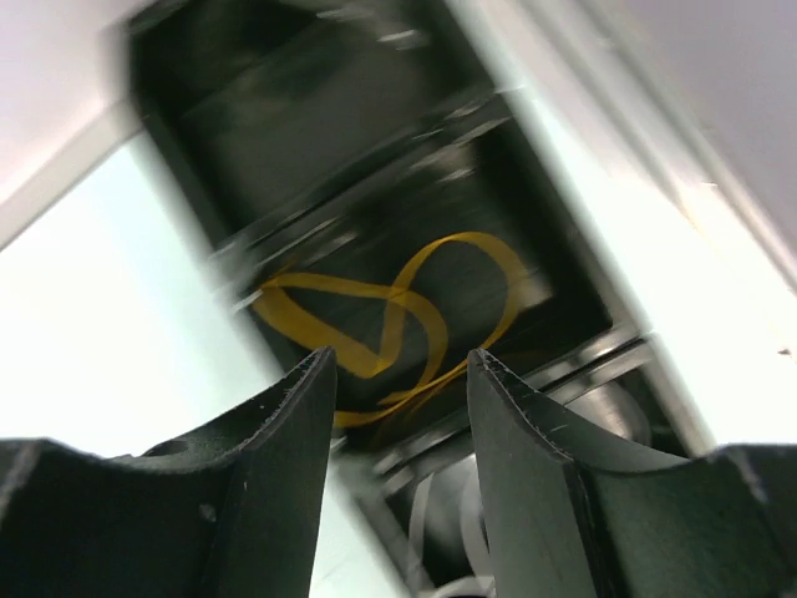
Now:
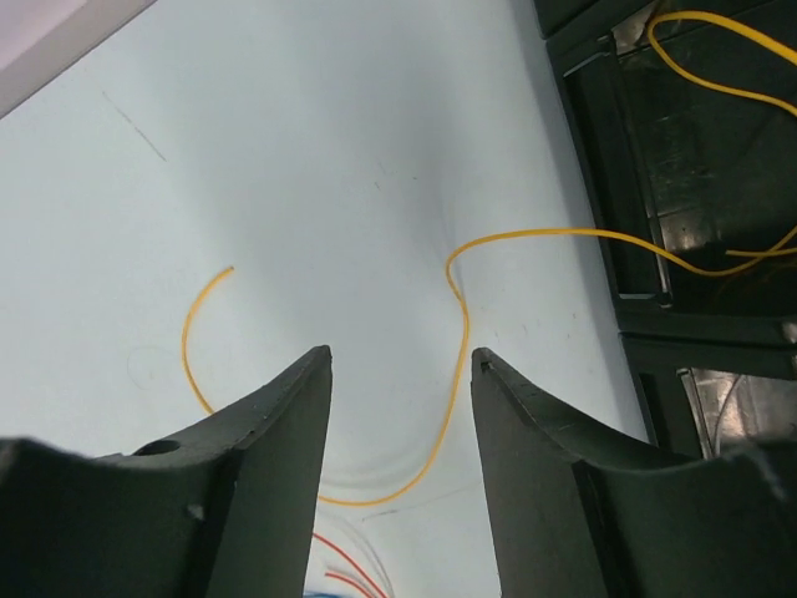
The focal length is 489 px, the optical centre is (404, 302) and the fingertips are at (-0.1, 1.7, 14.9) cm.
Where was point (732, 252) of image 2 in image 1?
[382, 401]
